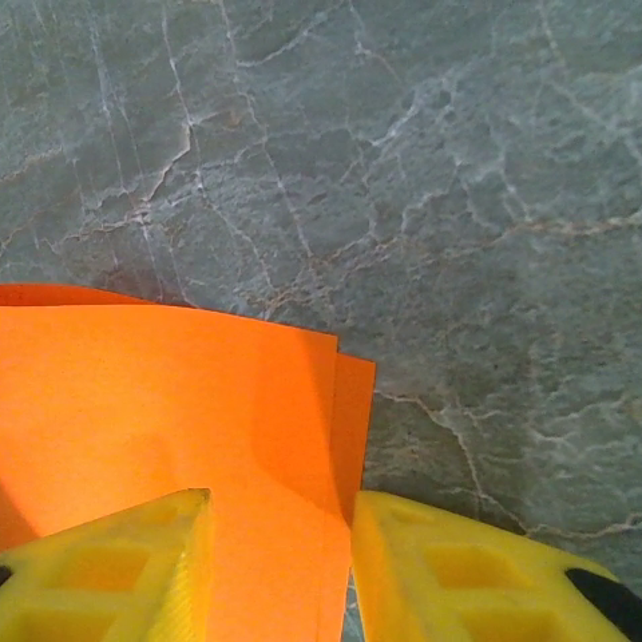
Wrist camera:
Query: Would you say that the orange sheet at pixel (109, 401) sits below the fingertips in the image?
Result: no
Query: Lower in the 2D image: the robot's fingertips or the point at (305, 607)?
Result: the point at (305, 607)
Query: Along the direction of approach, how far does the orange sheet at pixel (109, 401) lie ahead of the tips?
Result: 23 millimeters
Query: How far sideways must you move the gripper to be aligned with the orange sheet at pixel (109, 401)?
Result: 38 millimeters to the left
